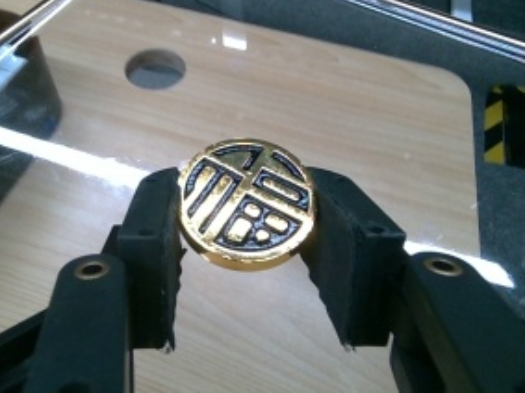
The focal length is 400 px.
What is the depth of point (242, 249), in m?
0.09
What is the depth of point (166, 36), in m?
0.36
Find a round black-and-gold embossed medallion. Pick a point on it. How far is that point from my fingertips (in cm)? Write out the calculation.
Where the fingertips would meet: at (239, 193), depth ≈ 11.2 cm
Round black-and-gold embossed medallion: at (247, 208), depth ≈ 9.0 cm
Forward = object depth − fingertip depth = 9.0 − 11.2 = -2.2 cm
Right of the fingertips ≈ 0.0 cm
Down from the fingertips ≈ 0.2 cm
Distance = √(forward² + right² + down²) = √((-2.2)² + 0.0² + 0.2²) = 2.2 cm
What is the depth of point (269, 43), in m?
0.36
